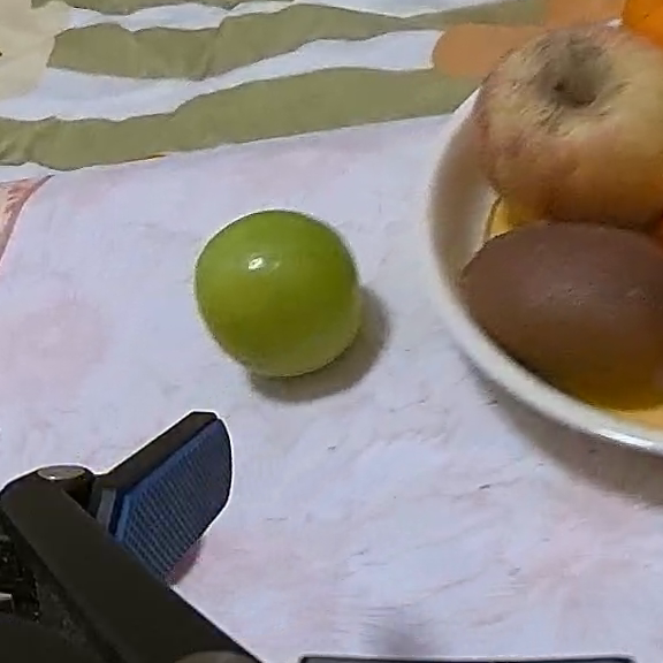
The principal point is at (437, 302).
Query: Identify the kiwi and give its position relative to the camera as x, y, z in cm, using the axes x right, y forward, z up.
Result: (3.4, 22.8, -2.3)
